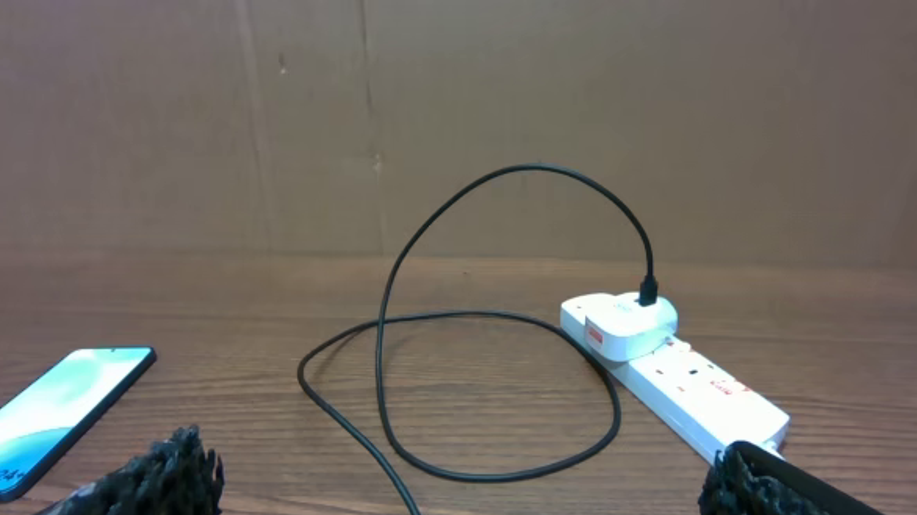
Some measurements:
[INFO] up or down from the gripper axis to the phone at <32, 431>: down
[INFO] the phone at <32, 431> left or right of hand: left
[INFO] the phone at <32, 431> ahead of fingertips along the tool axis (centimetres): 20.5
